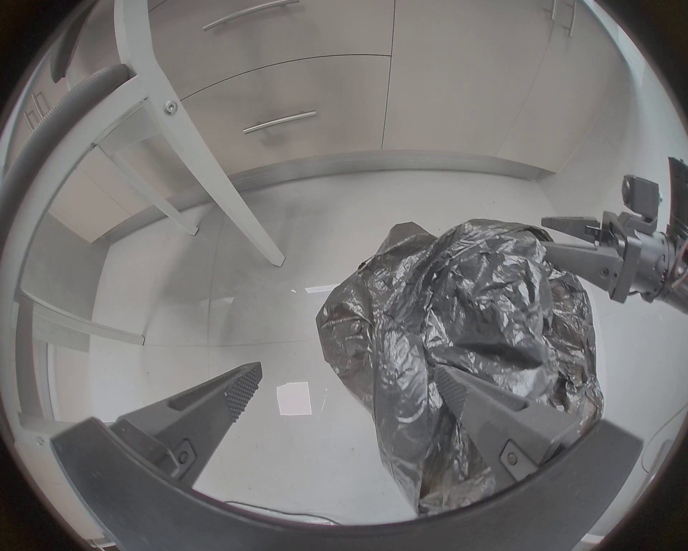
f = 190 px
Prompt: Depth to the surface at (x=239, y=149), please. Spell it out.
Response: thirty-five centimetres

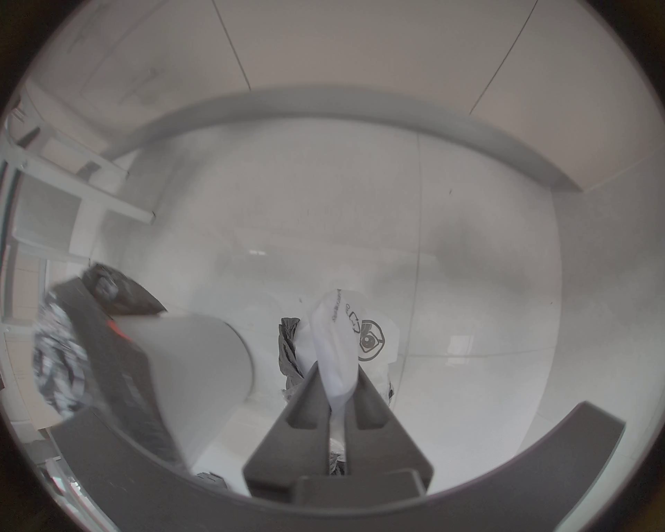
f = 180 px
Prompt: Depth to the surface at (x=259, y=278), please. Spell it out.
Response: twenty-nine centimetres

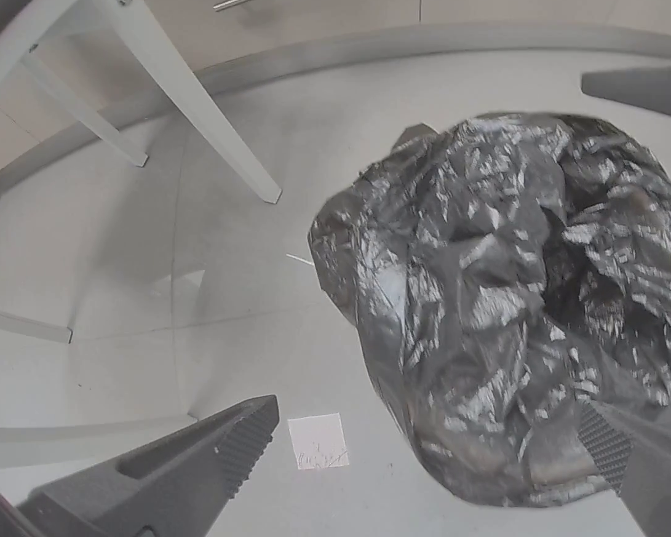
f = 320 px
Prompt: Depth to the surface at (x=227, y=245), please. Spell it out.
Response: fifty-two centimetres

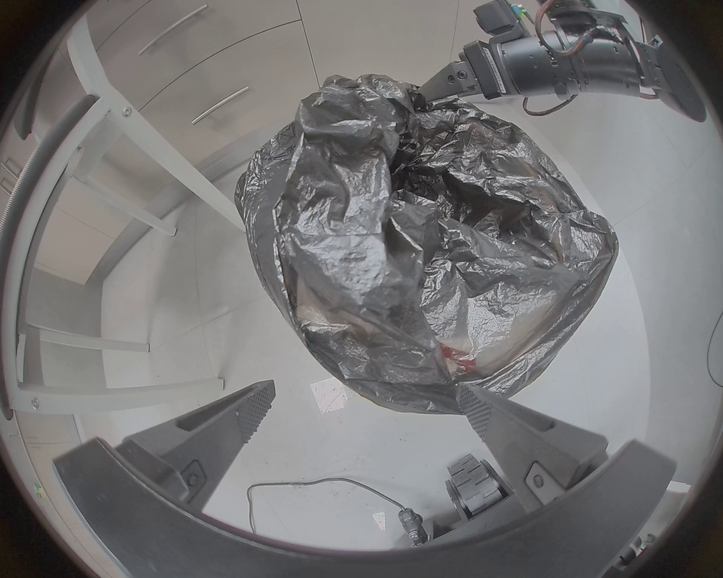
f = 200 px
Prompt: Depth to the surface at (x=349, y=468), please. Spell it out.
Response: twenty-nine centimetres

